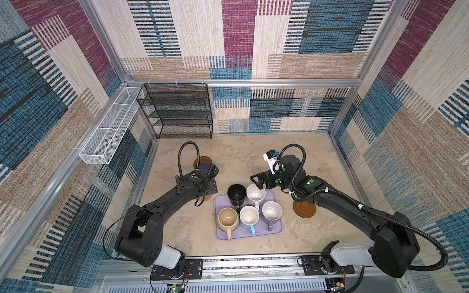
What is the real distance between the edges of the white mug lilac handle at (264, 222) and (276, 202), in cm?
10.6
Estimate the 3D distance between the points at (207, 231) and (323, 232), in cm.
52.6
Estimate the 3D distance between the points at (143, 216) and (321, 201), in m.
0.499
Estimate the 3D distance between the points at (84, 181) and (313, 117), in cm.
120.9
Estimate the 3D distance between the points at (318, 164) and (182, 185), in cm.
80.5
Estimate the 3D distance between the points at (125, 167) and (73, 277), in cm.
47.1
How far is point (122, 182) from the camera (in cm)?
91.8
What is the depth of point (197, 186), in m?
0.625
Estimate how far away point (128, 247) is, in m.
0.441
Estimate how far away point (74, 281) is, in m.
0.642
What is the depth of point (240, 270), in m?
0.758
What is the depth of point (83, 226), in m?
0.690
